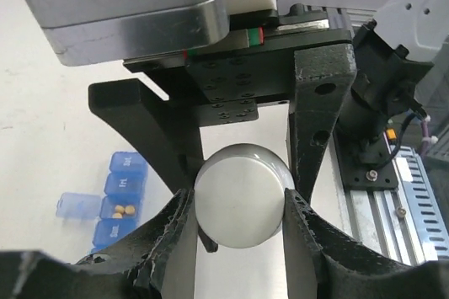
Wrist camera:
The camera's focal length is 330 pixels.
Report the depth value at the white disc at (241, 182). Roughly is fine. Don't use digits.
five inches

